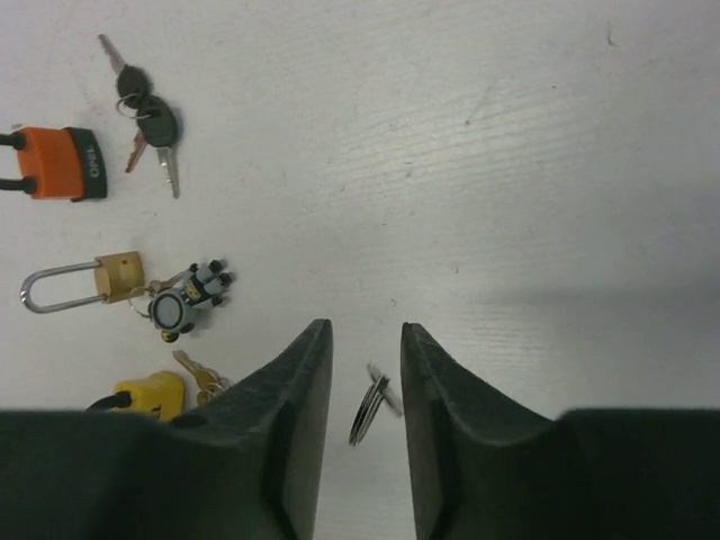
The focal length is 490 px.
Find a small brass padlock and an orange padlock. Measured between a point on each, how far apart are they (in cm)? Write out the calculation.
Small brass padlock: pixel (117, 275), depth: about 30.2 cm
Orange padlock: pixel (57, 152), depth: about 29.2 cm
Offset in the image plane: about 8.1 cm
Depth offset = 30.2 - 29.2 = 1.0 cm
Total distance = sqrt(offset in the image plane^2 + depth offset^2) = sqrt(8.1^2 + 1.0^2) = 8.2 cm
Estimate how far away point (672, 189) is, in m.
0.196
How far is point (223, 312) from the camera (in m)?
0.299
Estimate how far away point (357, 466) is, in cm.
28.0
